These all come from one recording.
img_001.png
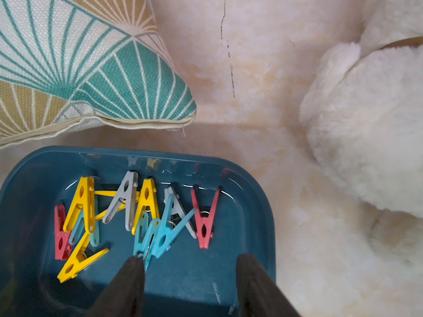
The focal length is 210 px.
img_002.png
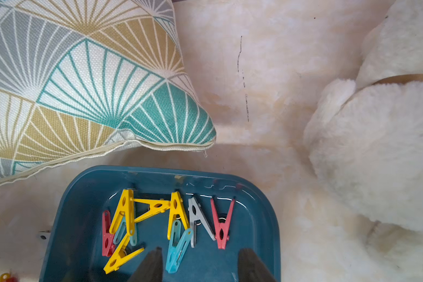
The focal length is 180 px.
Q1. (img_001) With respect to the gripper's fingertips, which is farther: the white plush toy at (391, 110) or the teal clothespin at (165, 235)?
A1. white plush toy

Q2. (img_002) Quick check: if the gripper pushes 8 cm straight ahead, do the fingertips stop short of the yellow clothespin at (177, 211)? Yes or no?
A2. yes

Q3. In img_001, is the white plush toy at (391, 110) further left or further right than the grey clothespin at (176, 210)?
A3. right

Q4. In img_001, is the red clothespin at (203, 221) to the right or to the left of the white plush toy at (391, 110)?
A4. left

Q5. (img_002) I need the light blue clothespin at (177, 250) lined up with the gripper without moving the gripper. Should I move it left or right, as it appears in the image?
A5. right

